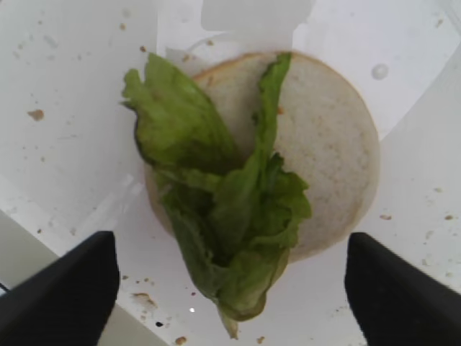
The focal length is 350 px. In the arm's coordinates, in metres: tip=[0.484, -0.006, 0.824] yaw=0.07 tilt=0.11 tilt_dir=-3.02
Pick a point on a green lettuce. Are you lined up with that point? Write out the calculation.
Green lettuce: at (217, 195)
Spot straight below the gripper: (233, 249)
Error right in the picture ≈ -0.006 m
Error up in the picture ≈ 0.020 m
Picture right, in the arm's axes = (cos(yaw), sin(yaw)) = (cos(0.07), sin(0.07)) = (0.998, 0.070)
Picture up, in the arm's axes = (-sin(yaw), cos(yaw)) = (-0.070, 0.998)
Move = error right * picture right + error up * picture up = -0.006 * (0.998, 0.070) + 0.020 * (-0.070, 0.998) = (-0.007, 0.020) m
New position = tip + move = (0.484, -0.006) + (-0.007, 0.020) = (0.477, 0.014) m
Distance to move = sqrt((-0.007)^2 + 0.020^2) = 0.021 m
Lined up (within 0.02 m)? 0.021 >= 0.02, so no
